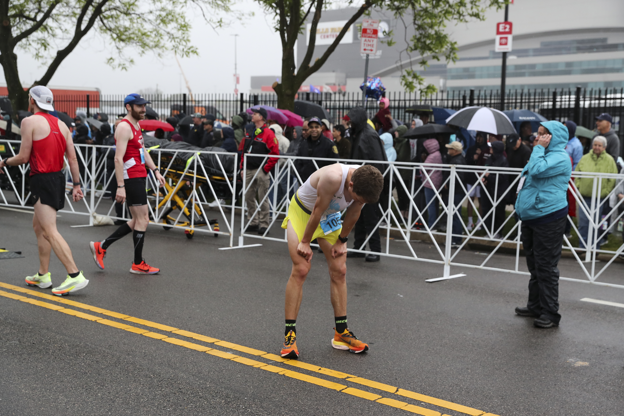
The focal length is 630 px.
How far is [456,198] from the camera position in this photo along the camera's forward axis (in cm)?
1017

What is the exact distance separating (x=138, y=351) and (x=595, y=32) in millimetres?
65914

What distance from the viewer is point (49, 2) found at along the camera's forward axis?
20.5 m

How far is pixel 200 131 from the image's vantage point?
15391 mm

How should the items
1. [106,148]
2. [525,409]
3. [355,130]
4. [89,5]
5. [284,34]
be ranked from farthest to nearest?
[89,5] > [284,34] > [106,148] > [355,130] > [525,409]

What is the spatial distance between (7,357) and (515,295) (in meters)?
5.24

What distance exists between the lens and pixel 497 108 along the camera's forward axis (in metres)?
17.0

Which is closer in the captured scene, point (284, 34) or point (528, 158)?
point (528, 158)

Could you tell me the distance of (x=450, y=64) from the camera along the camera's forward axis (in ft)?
234

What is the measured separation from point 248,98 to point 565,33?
52.7m

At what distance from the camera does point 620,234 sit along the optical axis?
433 inches

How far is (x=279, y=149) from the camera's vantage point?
41.1ft

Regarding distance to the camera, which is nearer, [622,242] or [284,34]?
[622,242]

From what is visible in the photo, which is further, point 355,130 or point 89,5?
point 89,5

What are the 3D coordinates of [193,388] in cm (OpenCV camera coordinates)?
(-77, 118, 410)

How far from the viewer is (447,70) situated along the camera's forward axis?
230ft

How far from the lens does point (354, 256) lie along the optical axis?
30.7 feet

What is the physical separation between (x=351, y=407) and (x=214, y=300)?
9.35 ft

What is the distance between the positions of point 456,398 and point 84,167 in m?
12.1

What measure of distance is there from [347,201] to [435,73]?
70.0 meters

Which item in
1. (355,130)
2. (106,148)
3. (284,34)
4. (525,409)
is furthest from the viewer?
(284,34)

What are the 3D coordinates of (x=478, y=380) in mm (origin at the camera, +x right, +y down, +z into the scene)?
(1176, 1218, 4430)

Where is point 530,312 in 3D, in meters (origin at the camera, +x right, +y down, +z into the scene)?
(2.19, 1.05, 6.27)
